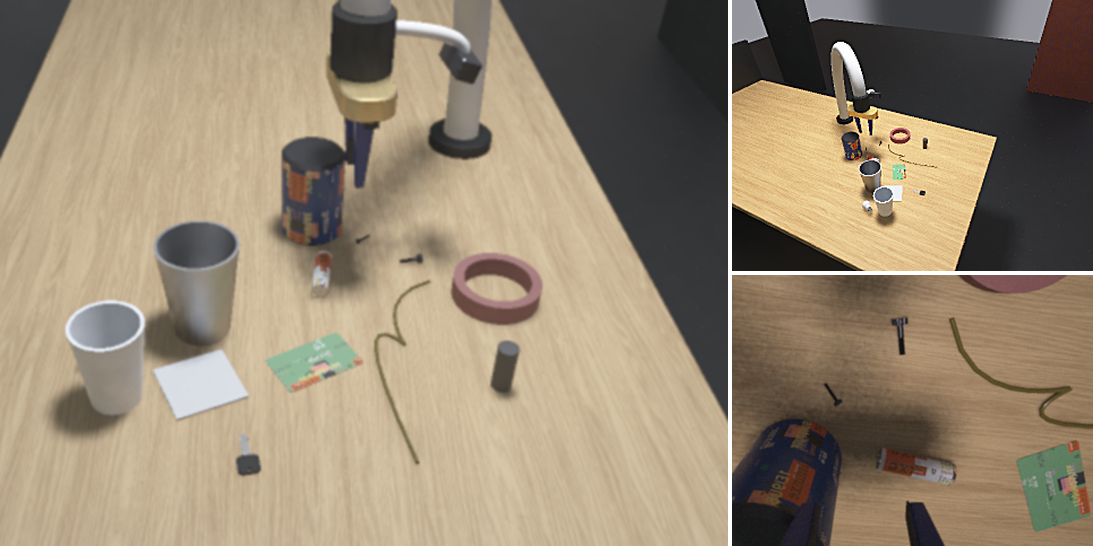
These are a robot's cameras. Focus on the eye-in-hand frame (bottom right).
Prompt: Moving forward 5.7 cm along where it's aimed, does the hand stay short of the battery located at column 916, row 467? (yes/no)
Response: Yes

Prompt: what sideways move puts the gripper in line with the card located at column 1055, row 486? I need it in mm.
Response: Right 173 mm

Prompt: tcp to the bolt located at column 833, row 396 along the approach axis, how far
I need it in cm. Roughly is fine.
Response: 11 cm

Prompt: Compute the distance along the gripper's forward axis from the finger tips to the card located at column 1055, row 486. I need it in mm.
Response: 107 mm

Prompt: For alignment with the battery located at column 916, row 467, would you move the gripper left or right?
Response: Right

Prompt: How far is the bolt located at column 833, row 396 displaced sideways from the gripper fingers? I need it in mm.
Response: Left 23 mm

